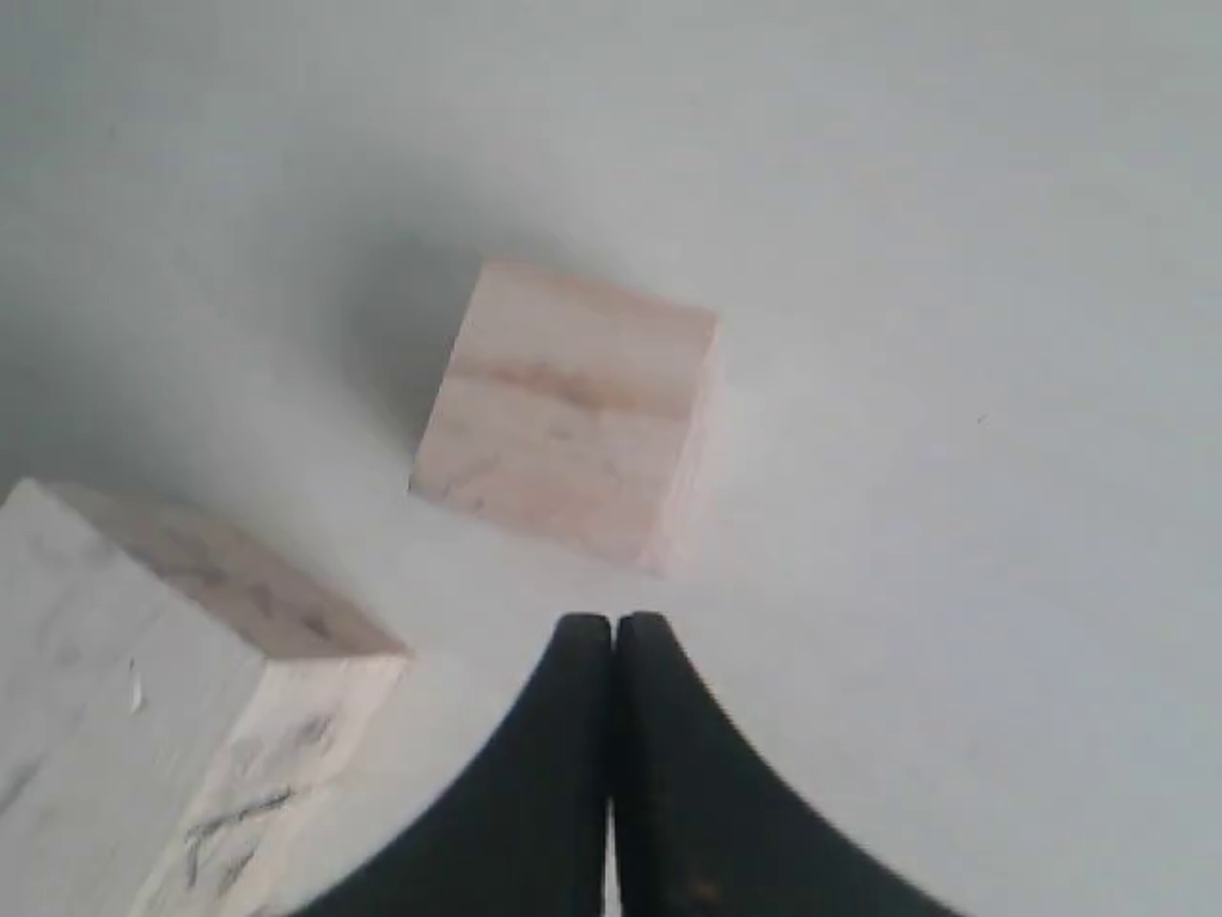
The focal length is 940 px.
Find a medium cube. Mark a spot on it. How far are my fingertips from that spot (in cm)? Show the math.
Where the fingertips would meet: pixel (604, 670), depth ≈ 12.0 cm
Medium cube: pixel (568, 413), depth ≈ 21.3 cm
Ahead = object depth − fingertip depth = 21.3 − 12.0 = 9.3 cm
Right of the fingertips ≈ -0.9 cm
Down from the fingertips ≈ -3.4 cm
Straight-line distance = √(ahead² + right² + down²) = √(9.3² + (-0.9)² + (-3.4)²) = 9.9 cm
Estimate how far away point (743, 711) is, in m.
0.255
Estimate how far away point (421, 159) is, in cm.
29.9
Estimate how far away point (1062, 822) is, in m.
0.236
